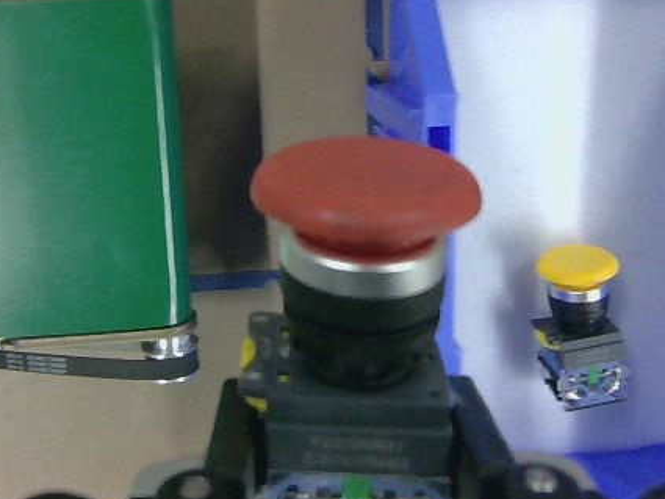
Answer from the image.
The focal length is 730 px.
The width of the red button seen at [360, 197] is 4.3cm.
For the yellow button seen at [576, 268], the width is 3.9cm.
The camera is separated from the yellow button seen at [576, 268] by 35.8cm.
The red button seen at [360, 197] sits 13.2cm from the camera.
